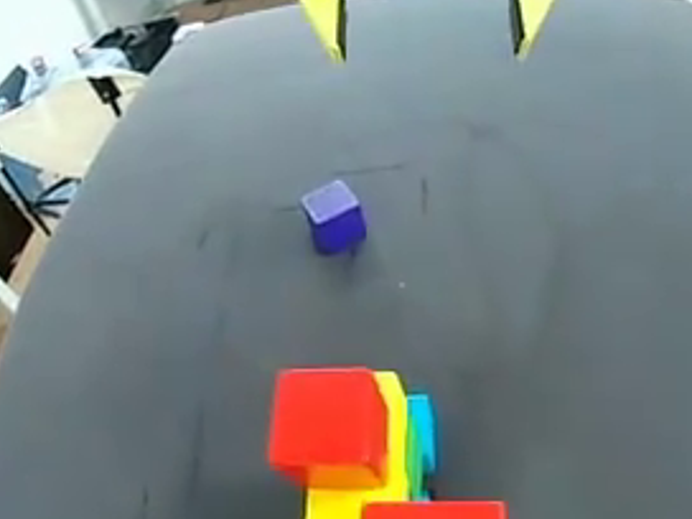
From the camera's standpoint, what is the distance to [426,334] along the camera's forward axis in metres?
0.299

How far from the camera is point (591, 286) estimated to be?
0.296 metres

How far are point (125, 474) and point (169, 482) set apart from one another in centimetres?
3.3

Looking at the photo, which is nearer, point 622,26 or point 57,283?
point 57,283

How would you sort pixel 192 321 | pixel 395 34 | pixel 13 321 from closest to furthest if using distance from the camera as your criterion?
pixel 192 321, pixel 13 321, pixel 395 34

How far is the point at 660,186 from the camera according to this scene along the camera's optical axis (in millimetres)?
337

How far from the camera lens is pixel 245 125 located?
484 millimetres

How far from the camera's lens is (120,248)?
0.414 m

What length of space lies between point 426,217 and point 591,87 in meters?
0.216

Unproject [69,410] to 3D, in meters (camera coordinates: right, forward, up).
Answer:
(-0.192, 0.322, -0.093)

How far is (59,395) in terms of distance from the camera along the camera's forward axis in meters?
0.333

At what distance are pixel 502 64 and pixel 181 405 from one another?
0.400 m

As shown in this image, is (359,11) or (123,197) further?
(359,11)

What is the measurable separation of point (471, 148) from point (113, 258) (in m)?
0.293

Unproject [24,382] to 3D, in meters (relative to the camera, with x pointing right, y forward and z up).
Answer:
(-0.249, 0.349, -0.079)

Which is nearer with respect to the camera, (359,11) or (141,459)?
(141,459)

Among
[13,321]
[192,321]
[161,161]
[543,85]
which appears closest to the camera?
[192,321]

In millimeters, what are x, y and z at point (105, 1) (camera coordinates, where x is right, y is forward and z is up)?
(-1412, 2618, 1528)

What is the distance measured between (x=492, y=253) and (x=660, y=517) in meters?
0.186

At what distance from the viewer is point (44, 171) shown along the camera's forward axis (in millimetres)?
1254

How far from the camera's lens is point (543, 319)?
0.947 ft

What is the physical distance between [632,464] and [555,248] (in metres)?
0.145

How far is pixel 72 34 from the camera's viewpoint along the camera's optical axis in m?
2.425
